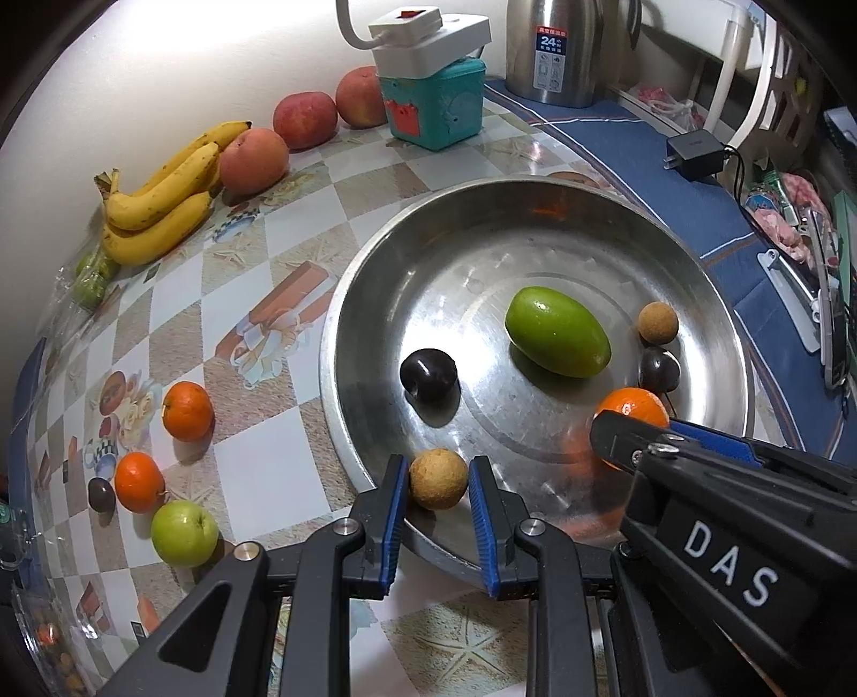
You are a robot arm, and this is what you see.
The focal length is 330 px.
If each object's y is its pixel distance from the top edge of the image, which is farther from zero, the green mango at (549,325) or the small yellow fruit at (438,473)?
The small yellow fruit.
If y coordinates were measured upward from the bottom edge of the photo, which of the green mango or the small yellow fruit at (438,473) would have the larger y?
The green mango.
